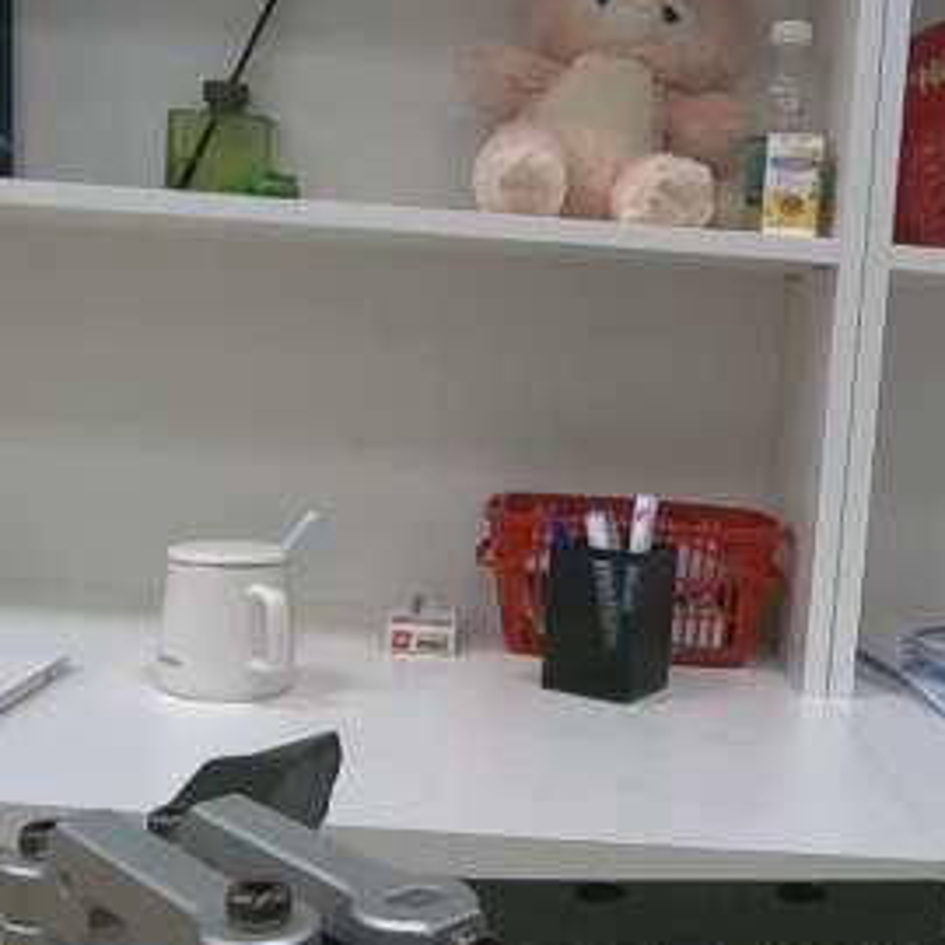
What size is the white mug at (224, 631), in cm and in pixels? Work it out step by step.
True size ~ 10.7 cm
Endpoints: (224, 540), (224, 701)
Size in pixels = 701 - 540 = 161 px
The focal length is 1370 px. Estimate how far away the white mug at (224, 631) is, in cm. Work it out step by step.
Distance = focal length * true size / size in pixels = 1370 * 10.7 / 161 = 91.0 cm
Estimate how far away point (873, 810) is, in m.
0.784
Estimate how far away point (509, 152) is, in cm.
103.6
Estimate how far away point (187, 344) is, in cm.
125.1
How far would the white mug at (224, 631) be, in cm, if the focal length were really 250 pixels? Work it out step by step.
Distance = focal length * true size / size in pixels = 250 * 10.7 / 161 = 16.6 cm
